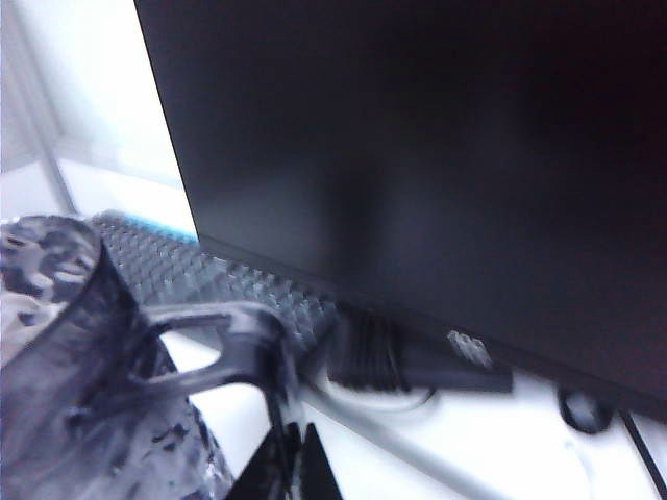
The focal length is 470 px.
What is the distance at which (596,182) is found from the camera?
21.2cm

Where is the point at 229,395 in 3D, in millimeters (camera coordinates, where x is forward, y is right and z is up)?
(420, -97, -130)

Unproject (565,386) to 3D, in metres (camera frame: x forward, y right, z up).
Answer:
(0.277, 0.131, -0.080)

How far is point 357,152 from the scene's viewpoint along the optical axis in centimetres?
28.4

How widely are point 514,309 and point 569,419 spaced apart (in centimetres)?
15.1

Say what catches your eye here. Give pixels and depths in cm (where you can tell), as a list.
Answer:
- dark keyboard (210, 282): 52.6 cm
- black cup (62, 384)

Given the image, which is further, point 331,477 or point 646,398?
point 646,398

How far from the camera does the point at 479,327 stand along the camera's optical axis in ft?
0.958

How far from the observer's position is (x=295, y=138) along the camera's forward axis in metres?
0.309

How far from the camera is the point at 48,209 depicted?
768mm

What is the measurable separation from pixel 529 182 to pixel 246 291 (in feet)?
1.126

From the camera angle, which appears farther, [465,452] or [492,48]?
[465,452]

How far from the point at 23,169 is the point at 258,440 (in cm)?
61.1

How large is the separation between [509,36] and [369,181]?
0.112 metres

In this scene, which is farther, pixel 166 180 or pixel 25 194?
pixel 25 194

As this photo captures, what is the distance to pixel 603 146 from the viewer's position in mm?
203

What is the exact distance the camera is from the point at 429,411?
1.254 ft

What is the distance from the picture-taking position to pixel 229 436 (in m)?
0.383
